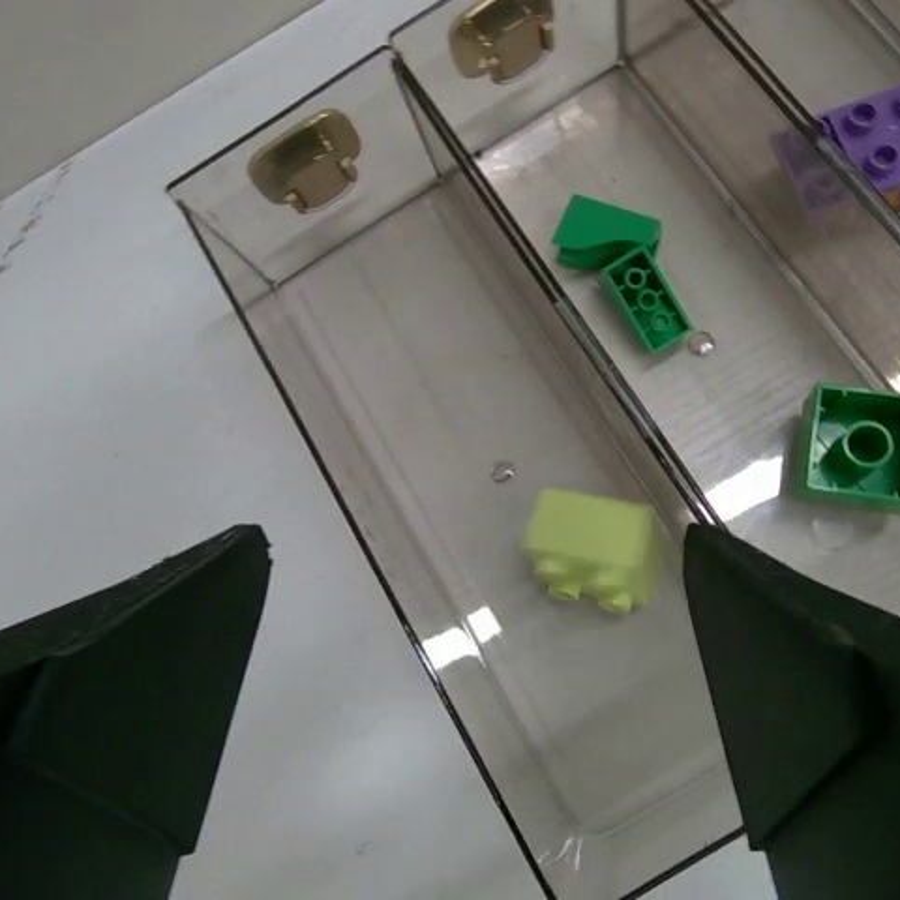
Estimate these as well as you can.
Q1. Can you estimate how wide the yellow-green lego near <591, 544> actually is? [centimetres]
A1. 3.8 centimeters

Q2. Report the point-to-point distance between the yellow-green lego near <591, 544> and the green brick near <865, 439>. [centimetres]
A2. 8.5 centimeters

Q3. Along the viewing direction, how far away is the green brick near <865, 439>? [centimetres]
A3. 21.0 centimeters

